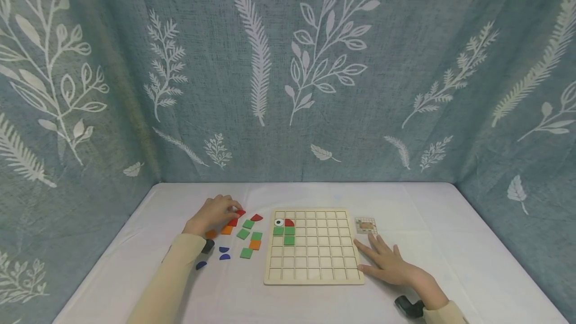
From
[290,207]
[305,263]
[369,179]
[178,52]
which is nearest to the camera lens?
[178,52]

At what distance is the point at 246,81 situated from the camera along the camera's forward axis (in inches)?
18.71

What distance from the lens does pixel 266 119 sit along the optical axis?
546 millimetres

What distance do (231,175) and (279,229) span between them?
246 millimetres

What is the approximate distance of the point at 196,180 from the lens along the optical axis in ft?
2.381

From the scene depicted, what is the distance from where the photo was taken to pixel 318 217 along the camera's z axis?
624 millimetres

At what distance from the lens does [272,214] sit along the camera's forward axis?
62.8 centimetres

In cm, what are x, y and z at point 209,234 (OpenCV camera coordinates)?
(-22.9, 21.0, 57.7)

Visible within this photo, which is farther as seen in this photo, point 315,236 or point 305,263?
point 315,236

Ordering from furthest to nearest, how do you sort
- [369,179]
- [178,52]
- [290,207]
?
[369,179], [290,207], [178,52]

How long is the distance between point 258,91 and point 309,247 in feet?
1.405

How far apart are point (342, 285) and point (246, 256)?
23.1cm

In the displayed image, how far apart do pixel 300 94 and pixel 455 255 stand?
1.868 ft

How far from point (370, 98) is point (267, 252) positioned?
0.474 meters

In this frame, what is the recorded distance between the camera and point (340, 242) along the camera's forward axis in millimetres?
567

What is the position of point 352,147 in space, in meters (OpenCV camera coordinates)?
(0.153, -0.044, 0.629)

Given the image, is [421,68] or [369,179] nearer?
[421,68]

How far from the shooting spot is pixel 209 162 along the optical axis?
2.156ft

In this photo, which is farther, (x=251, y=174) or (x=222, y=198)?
(x=251, y=174)

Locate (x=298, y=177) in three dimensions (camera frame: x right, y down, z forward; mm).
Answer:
(2, 58, 723)

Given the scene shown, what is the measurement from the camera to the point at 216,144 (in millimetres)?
606

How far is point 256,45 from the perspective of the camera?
0.425 metres

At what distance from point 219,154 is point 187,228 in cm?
23.8
